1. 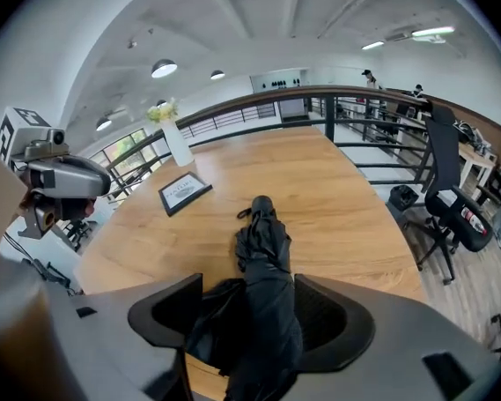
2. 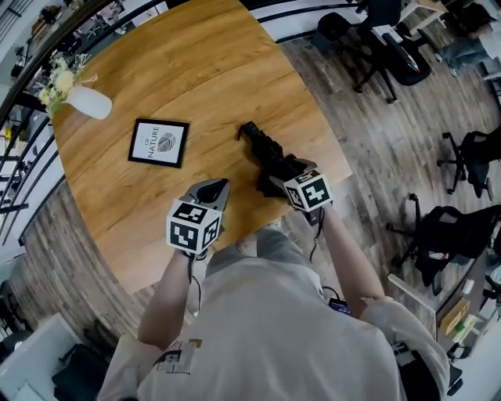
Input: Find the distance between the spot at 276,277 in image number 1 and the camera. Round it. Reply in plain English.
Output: The range from the camera to the spot at 276,277 in image number 1 is 13 cm.
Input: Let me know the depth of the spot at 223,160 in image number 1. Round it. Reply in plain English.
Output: From the lens, the spot at 223,160 in image number 1 is about 55 cm away.
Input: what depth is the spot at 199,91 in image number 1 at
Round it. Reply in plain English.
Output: In camera coordinates, the spot at 199,91 in image number 1 has a depth of 481 cm.
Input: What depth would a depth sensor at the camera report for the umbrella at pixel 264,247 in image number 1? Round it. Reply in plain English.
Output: The depth of the umbrella at pixel 264,247 in image number 1 is 16 cm.
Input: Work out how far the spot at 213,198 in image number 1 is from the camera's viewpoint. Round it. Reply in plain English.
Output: Looking through the camera, the spot at 213,198 in image number 1 is about 35 cm away.
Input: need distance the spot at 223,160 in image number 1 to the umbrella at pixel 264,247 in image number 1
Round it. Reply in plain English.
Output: Taking depth into account, the spot at 223,160 in image number 1 and the umbrella at pixel 264,247 in image number 1 are 48 cm apart.
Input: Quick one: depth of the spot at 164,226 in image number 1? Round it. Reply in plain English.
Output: The camera's distance to the spot at 164,226 in image number 1 comes out to 32 cm.
